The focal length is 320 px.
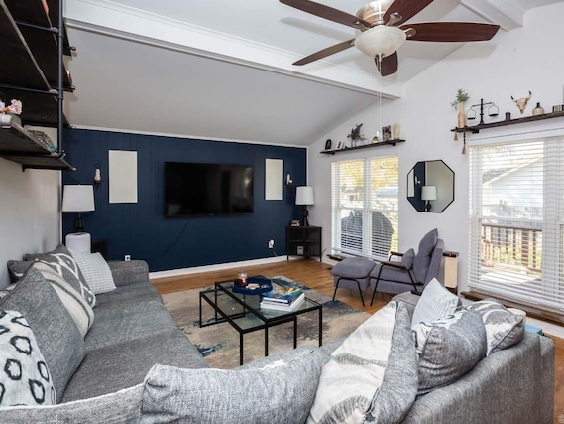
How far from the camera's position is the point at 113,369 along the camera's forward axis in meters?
1.63

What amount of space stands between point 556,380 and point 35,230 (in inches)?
174

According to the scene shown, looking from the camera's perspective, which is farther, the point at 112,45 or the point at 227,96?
the point at 227,96

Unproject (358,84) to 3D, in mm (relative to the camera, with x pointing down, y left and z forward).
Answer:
(-1629, -984, 4093)

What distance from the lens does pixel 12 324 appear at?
1.15 meters

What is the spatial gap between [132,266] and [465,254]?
3.74 meters

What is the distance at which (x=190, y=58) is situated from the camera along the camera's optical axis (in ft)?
11.1

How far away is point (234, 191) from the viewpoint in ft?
18.4

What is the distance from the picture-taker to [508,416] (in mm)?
1301

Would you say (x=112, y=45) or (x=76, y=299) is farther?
(x=112, y=45)

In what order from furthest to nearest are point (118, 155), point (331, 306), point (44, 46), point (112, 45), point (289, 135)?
point (289, 135)
point (118, 155)
point (331, 306)
point (112, 45)
point (44, 46)

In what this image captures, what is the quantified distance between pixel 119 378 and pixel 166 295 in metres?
2.81

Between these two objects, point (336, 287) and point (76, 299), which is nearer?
point (76, 299)

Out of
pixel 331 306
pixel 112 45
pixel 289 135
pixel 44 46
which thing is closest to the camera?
pixel 44 46

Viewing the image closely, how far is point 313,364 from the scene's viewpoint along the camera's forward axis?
1.00 metres

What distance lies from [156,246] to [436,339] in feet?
15.7

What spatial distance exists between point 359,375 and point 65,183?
496 centimetres

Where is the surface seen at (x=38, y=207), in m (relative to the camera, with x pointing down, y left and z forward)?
(-0.05, 2.30, 3.11)

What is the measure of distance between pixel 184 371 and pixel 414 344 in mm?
801

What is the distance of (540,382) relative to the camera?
4.90ft

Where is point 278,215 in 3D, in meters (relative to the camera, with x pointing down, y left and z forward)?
(0.08, 0.07, 6.26)

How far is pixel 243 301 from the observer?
2691mm

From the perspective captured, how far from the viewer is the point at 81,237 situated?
13.3ft
